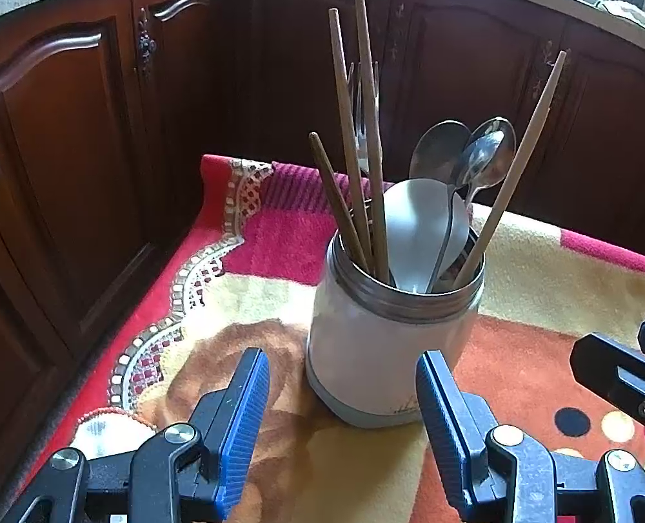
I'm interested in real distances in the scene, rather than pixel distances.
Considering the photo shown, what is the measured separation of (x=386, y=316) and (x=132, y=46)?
735 mm

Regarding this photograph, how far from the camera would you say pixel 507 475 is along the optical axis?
67 millimetres

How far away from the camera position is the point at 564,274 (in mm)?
326

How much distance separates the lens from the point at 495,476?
2.69 inches

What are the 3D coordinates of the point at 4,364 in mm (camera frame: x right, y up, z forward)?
(-565, -178, 518)

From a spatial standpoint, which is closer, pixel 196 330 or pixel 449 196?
pixel 449 196

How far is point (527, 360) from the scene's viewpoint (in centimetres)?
29.5

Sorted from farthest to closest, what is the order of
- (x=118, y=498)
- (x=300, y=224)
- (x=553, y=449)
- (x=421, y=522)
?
(x=300, y=224) > (x=553, y=449) > (x=421, y=522) > (x=118, y=498)

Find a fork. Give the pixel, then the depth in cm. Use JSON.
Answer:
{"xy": [362, 129], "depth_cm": 21.3}

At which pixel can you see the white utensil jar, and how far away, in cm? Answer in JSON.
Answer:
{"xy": [385, 348], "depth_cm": 19.7}

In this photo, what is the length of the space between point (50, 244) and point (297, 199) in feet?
1.704

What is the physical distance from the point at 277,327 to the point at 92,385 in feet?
0.518

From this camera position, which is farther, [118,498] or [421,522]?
[421,522]

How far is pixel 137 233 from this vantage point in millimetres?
860

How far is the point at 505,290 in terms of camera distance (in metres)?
0.328

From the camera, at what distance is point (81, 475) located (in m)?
0.063

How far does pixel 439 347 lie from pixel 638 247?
3.701 feet

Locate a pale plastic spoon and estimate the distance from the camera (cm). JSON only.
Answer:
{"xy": [417, 226], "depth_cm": 21.6}

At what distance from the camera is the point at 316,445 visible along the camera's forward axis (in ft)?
0.791

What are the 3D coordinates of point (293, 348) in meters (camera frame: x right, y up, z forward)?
(-0.022, -0.065, 0.296)
